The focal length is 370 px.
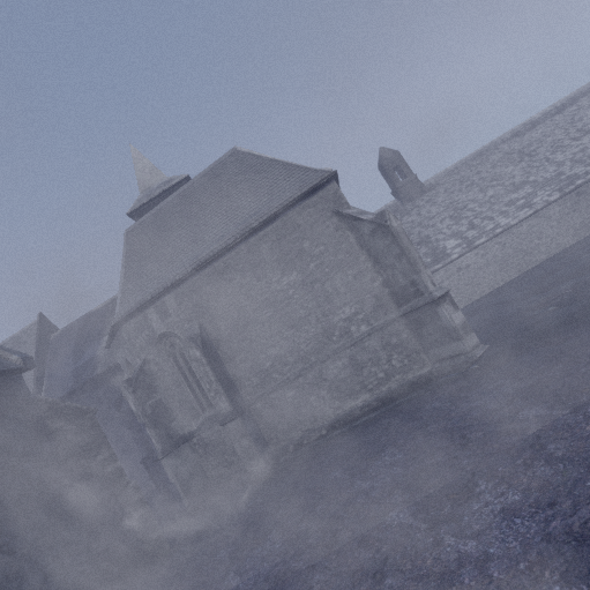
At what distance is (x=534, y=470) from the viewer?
18.6 feet

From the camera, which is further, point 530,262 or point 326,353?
point 530,262

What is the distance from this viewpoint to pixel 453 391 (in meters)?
10.6

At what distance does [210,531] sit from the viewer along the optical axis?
1009 centimetres

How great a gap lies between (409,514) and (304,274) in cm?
837

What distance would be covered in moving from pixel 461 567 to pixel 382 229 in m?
9.11

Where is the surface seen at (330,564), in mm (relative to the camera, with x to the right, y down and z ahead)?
(588, 4506, 5934)

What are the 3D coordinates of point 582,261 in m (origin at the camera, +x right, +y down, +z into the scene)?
(12.81, -1.43, 17.62)

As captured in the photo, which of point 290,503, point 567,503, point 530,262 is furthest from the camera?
point 530,262

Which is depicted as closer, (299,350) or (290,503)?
(290,503)

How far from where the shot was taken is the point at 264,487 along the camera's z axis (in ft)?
36.8

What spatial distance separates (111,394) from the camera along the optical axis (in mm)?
18958

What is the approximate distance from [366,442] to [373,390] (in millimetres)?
2448

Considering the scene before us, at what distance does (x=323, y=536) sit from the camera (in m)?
6.85

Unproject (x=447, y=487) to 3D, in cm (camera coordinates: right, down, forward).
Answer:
(261, 334, 634)

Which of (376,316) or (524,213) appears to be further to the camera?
(524,213)

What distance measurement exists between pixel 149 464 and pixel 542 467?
48.3 ft

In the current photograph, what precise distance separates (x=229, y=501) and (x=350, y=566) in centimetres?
736

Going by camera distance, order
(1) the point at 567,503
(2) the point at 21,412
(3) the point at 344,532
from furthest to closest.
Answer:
(2) the point at 21,412 > (3) the point at 344,532 > (1) the point at 567,503

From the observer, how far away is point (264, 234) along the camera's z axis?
13.3m

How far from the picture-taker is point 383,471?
26.6ft

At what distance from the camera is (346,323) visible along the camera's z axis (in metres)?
12.8

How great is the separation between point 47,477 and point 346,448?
27.7 feet
